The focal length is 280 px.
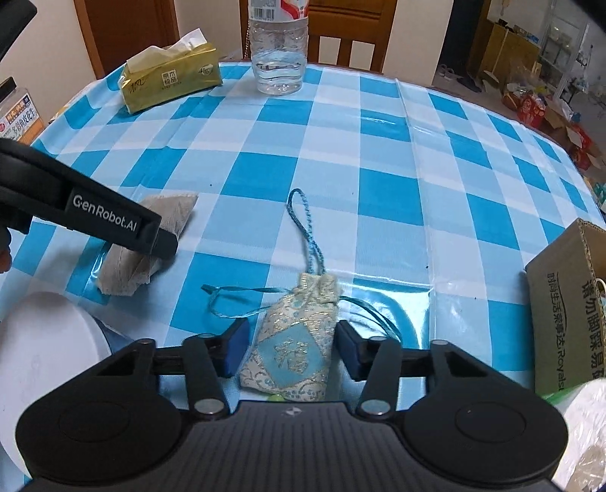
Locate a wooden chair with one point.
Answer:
(352, 30)

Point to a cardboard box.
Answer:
(564, 314)

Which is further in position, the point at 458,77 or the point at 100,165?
the point at 458,77

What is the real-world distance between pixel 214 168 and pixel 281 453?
232 mm

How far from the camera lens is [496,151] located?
0.275m

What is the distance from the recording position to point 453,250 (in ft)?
0.644

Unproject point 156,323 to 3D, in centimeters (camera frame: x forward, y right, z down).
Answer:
(16.3, -8.9, 4.1)

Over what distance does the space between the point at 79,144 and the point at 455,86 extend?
10.105 ft

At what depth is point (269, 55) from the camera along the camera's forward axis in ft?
0.845

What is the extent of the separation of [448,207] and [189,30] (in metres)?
2.090

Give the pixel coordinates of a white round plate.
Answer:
(45, 355)

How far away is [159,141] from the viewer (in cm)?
25.7

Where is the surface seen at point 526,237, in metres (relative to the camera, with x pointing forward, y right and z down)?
(0.207, 0.228, -0.022)

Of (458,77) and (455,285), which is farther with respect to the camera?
(458,77)

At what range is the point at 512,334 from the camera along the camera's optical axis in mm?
161

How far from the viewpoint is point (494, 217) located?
21.7 cm

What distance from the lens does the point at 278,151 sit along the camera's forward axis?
0.803 ft

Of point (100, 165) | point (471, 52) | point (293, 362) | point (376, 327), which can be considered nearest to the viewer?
point (293, 362)

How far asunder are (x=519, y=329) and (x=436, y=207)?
0.126 m

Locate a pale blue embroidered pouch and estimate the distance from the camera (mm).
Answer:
[293,352], 139 mm

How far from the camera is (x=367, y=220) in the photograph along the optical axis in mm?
207
